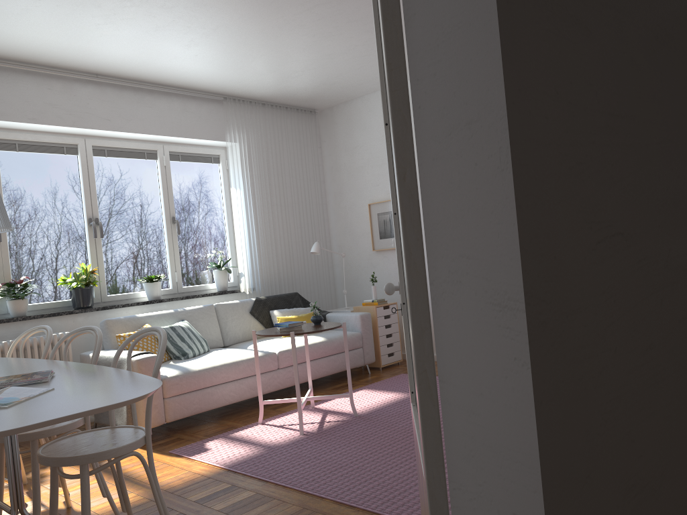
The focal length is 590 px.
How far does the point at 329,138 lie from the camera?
696 cm

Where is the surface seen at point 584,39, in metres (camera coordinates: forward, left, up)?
(0.66, -0.27, 0.25)

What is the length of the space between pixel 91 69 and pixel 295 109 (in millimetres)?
2324

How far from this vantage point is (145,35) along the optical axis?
435 cm

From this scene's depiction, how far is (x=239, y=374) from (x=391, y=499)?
2.17m

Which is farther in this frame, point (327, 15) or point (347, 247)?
point (347, 247)

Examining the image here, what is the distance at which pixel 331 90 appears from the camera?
6.21 meters

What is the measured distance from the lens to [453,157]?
56 cm

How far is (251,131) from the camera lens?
20.3ft

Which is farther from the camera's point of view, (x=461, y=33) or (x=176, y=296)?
(x=176, y=296)

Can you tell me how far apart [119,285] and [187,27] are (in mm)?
2389

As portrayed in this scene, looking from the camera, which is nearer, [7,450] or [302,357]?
[7,450]

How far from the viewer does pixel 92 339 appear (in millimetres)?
4957

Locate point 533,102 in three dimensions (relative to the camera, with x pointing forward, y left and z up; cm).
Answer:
(56, -18, 16)

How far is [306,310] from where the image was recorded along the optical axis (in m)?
5.91

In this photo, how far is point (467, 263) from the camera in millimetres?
561

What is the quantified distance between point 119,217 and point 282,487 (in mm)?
3378

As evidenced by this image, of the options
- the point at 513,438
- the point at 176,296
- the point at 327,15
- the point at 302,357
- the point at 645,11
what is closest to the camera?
the point at 513,438

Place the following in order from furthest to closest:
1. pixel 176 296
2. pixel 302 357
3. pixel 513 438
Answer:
1. pixel 176 296
2. pixel 302 357
3. pixel 513 438

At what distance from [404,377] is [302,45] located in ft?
9.86

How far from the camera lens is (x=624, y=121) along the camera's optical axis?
2.44 ft

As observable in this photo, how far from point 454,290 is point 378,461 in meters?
2.88

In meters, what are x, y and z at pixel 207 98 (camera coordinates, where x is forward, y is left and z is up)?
(5.93, 1.36, 1.69)
